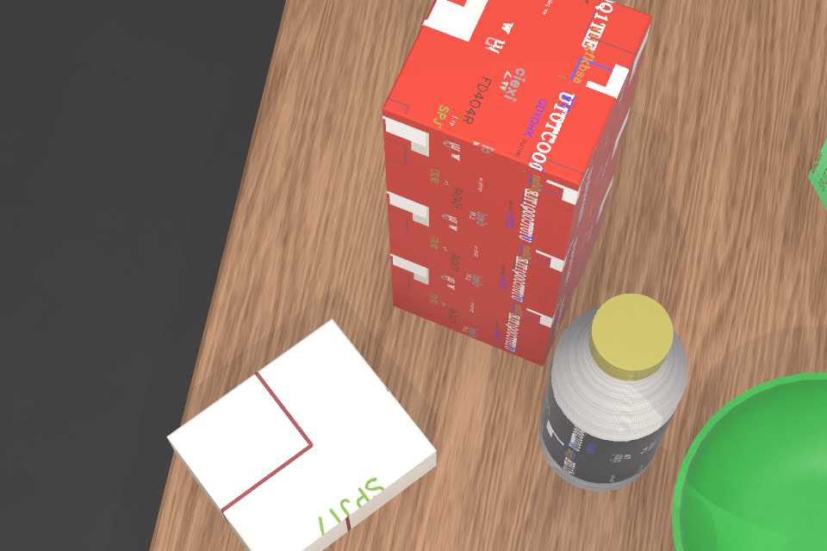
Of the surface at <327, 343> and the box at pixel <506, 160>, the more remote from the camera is the surface at <327, 343>.
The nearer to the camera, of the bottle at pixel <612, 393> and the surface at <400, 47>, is the bottle at pixel <612, 393>.
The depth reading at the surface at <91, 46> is 156.7 centimetres.
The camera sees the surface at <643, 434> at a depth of 70.0 centimetres.
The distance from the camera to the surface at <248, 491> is 75.6 centimetres.
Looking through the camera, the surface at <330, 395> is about 77.0 centimetres away.
